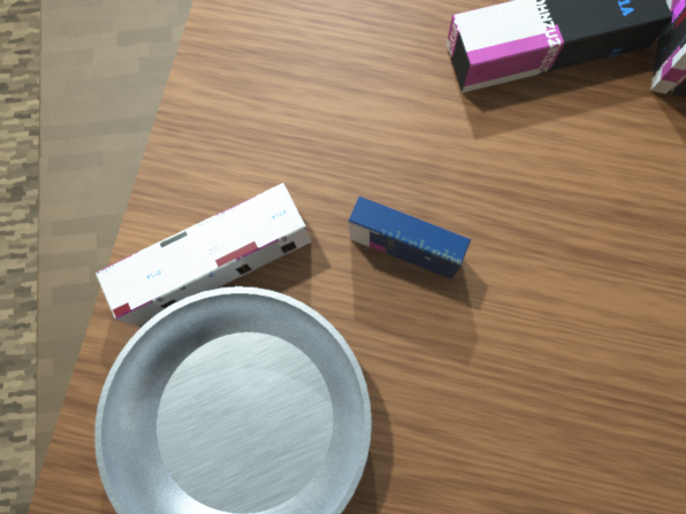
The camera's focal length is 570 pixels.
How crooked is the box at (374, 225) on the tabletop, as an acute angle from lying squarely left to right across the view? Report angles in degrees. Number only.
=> 23
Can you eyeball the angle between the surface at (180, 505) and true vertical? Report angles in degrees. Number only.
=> 53
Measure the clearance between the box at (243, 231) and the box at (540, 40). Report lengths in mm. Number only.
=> 119
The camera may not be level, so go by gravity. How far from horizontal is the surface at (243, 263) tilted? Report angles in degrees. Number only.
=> 89
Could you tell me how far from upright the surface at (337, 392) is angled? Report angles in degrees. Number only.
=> 53
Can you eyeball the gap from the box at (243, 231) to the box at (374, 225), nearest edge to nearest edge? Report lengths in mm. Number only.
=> 22
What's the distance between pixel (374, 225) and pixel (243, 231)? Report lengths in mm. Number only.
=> 66
